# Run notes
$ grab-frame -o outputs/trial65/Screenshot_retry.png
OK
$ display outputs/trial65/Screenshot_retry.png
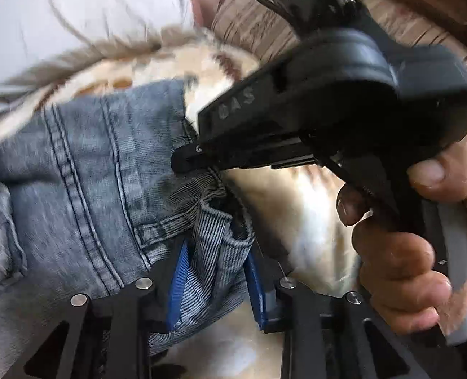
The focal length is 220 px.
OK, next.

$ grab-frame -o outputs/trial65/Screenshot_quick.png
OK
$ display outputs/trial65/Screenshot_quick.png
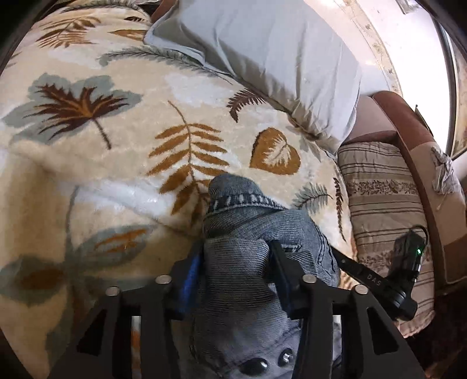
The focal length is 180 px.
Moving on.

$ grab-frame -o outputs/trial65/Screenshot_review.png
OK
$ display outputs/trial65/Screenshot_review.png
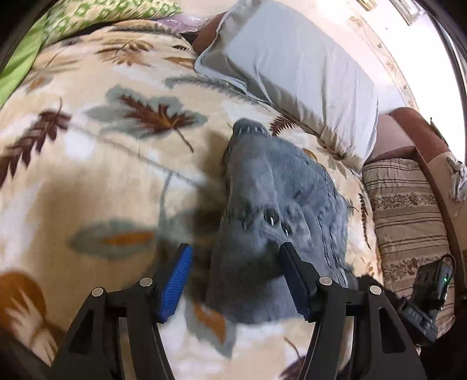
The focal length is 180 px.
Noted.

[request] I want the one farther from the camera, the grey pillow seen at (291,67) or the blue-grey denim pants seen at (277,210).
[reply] grey pillow
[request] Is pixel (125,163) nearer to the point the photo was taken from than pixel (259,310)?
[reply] nope
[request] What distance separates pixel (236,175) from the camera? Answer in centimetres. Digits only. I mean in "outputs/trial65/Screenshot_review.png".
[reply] 14.6
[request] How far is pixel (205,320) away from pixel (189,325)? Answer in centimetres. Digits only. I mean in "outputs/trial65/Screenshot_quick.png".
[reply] 5.0
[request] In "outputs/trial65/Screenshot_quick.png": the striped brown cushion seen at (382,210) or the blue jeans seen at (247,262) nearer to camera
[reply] blue jeans
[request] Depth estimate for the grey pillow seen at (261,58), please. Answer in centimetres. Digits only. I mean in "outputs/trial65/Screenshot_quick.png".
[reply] 28.8
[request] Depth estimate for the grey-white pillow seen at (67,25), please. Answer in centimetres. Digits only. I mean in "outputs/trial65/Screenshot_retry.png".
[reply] 28.8
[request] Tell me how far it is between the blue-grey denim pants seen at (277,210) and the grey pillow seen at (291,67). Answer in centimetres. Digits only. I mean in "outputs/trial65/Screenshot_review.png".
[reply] 41.4
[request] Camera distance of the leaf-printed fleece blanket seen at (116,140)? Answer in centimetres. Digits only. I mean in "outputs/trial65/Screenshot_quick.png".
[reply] 13.5
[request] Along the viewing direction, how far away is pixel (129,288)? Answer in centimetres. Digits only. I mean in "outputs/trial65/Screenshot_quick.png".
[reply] 10.4
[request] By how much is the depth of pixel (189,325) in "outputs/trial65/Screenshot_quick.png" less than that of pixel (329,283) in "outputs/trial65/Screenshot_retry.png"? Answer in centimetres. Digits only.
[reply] 4.4
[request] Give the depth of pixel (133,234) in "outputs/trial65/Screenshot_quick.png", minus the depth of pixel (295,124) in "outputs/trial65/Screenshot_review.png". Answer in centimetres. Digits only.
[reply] -33.6
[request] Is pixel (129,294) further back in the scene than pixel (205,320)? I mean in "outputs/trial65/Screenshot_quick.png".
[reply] nope
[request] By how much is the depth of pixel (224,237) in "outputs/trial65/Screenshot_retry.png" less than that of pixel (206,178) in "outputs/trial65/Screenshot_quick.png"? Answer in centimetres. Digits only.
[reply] 9.1
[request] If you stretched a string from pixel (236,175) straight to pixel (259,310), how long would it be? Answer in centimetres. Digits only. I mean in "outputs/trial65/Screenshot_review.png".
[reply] 10.3
